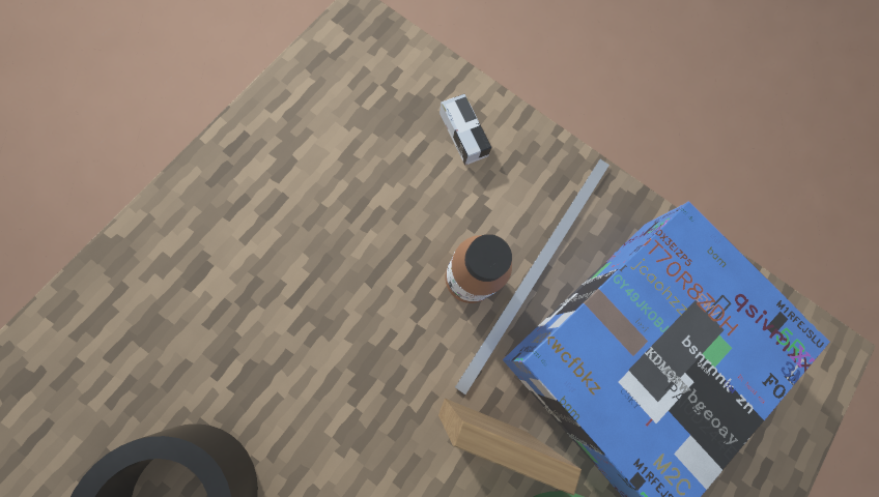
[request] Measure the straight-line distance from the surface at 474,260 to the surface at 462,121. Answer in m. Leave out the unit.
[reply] 0.16
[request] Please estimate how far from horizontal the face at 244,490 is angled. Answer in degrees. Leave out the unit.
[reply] 90
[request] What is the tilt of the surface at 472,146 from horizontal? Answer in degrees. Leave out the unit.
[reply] 0
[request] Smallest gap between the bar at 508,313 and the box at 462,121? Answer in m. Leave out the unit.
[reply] 0.09
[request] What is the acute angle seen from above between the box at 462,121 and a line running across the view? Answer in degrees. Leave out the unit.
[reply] 66
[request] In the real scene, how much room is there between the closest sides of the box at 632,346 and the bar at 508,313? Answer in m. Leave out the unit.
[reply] 0.01
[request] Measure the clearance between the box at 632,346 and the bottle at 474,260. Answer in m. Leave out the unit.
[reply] 0.05
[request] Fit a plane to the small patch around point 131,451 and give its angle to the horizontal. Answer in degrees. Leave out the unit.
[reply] 0
